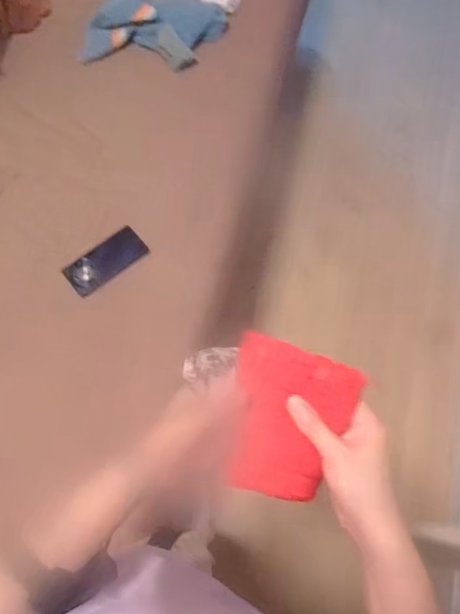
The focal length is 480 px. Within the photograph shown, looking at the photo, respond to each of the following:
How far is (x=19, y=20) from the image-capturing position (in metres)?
1.103

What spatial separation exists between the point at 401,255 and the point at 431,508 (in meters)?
0.687

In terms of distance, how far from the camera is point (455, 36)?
75.51 inches

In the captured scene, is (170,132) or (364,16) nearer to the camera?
(170,132)

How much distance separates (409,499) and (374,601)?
41.84 inches

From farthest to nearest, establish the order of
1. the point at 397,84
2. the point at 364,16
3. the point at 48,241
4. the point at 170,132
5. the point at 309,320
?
1. the point at 364,16
2. the point at 397,84
3. the point at 309,320
4. the point at 170,132
5. the point at 48,241

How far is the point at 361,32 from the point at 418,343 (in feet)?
4.466

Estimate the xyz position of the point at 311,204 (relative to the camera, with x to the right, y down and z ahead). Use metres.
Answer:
(0.241, -0.311, 1.527)

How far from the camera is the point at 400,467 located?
52.94 inches

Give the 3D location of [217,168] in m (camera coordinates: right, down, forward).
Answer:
(-0.031, -0.289, 1.026)

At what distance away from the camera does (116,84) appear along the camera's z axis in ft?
3.523

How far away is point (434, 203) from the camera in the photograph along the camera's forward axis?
5.104ft

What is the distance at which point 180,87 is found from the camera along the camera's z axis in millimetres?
1079

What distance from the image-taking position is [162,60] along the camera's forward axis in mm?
1085

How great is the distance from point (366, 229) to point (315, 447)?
3.953 ft

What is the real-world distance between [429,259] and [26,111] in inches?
44.43

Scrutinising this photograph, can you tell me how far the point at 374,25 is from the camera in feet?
6.749

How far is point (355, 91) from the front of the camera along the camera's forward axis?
5.788 feet

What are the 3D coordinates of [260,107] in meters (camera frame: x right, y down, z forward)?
(0.061, -0.425, 1.062)

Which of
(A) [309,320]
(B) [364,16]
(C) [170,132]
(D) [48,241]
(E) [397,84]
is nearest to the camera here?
(D) [48,241]

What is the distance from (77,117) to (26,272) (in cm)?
37.5

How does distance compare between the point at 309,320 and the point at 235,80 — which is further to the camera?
the point at 309,320

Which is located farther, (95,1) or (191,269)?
(95,1)
